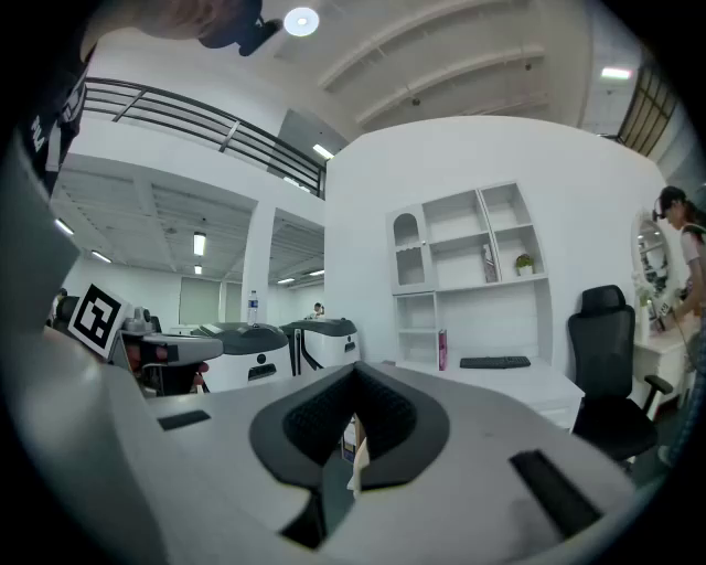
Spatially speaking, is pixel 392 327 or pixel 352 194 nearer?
pixel 392 327

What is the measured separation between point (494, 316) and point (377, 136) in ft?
8.541

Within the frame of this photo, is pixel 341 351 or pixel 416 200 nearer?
pixel 341 351

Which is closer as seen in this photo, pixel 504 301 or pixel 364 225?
pixel 504 301

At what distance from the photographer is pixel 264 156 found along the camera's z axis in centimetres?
199.1

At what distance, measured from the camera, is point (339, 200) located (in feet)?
7.446

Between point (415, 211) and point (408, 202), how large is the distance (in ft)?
1.618

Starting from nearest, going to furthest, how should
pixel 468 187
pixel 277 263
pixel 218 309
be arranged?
pixel 468 187, pixel 277 263, pixel 218 309

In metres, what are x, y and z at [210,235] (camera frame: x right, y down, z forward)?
(-2.904, -0.850, 2.712)

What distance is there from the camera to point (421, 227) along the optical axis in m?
1.096

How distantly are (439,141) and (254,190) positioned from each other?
2130 mm

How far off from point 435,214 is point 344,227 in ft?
3.822

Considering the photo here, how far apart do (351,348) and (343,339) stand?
0.144 m

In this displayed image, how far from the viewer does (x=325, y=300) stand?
7.150 feet

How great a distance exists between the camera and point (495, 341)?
3.061 feet

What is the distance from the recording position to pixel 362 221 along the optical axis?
191.9 centimetres

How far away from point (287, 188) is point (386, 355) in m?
2.333

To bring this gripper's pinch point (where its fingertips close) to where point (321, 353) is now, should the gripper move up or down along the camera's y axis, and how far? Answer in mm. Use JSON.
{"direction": "down", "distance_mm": 558}

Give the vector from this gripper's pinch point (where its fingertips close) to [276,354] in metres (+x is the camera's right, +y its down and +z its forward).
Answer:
(-0.441, 0.400, 0.763)

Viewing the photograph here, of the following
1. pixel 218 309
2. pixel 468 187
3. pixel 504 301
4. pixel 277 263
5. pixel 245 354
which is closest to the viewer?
pixel 245 354

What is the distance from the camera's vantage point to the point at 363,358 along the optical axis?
1671 millimetres

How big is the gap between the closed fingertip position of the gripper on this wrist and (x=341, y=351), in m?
1.330

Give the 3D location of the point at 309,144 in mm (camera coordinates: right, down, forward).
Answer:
(-1442, -4422, 4541)

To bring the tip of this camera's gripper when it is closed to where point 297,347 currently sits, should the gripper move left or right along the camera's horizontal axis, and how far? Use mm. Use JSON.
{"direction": "left", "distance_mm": 471}

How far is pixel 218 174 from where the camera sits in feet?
4.281

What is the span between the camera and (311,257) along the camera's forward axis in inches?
180.60

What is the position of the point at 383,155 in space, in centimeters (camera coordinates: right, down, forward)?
(39.1, -157.6, 183.9)
